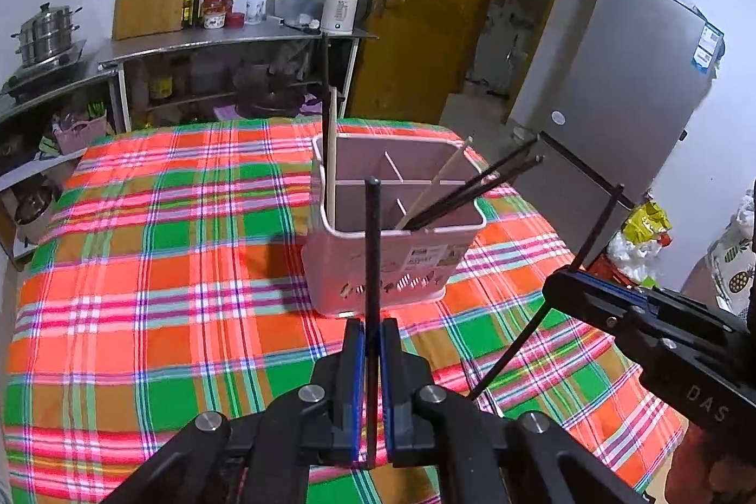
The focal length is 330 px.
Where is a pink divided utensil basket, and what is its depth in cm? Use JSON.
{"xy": [418, 262], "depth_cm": 29.7}
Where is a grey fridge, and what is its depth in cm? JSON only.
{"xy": [641, 116], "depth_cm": 80.7}
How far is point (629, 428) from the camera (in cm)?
26.2
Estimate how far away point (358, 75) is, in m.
1.54
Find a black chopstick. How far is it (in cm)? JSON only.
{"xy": [433, 213], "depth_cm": 24.7}
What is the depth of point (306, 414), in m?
0.07
